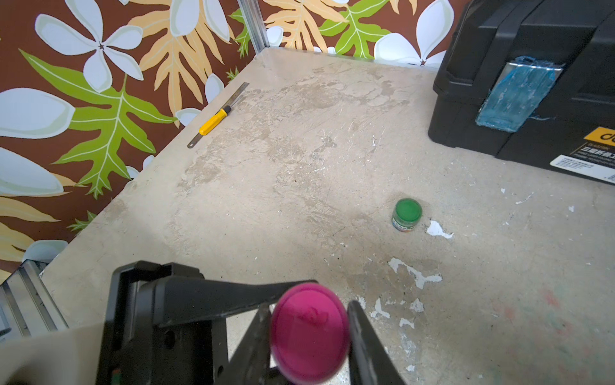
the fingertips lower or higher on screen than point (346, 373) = higher
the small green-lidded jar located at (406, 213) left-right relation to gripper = right
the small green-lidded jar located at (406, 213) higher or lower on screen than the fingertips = higher
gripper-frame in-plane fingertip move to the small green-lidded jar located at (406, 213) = right 13 cm / down 6 cm
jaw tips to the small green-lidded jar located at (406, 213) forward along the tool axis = 18 cm
